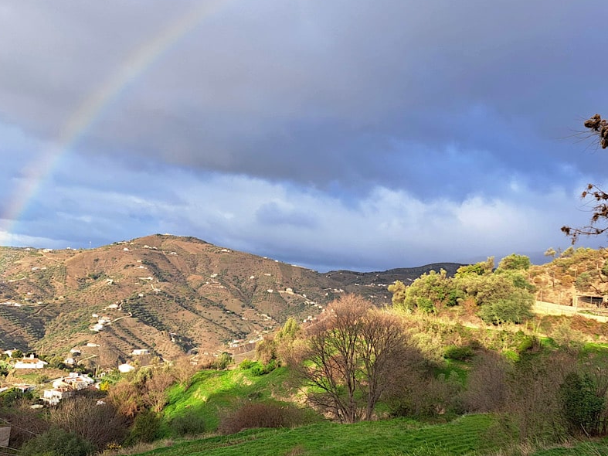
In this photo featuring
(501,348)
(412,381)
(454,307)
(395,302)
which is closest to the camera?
(412,381)

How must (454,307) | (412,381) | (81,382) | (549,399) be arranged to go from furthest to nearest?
(81,382)
(454,307)
(412,381)
(549,399)

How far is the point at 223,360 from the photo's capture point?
205ft

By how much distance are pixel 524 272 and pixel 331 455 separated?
4364 centimetres

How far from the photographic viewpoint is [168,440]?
32392 millimetres

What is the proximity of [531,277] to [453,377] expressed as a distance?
87.0 ft

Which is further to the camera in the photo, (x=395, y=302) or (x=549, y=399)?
(x=395, y=302)

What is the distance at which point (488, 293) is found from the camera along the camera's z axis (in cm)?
4472

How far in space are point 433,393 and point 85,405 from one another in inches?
1082

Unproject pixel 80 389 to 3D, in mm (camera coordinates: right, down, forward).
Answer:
(-28635, 20776, 58406)

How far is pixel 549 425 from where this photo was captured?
510 inches

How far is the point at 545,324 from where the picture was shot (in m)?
40.3

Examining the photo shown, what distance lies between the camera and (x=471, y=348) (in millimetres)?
38826

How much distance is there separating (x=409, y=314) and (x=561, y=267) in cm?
2243

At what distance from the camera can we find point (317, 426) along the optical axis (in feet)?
83.0

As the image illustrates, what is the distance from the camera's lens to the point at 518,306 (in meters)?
41.5

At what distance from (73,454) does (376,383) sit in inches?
792

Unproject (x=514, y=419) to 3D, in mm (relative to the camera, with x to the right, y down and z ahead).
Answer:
(6082, 5547, 13459)

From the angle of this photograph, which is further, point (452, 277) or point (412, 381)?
point (452, 277)

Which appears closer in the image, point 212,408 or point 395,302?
point 212,408

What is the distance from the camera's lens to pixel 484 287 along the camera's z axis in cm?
4568

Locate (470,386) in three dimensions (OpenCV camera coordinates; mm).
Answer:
(9323, 8851, 25924)

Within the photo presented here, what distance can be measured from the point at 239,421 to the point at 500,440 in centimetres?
2020
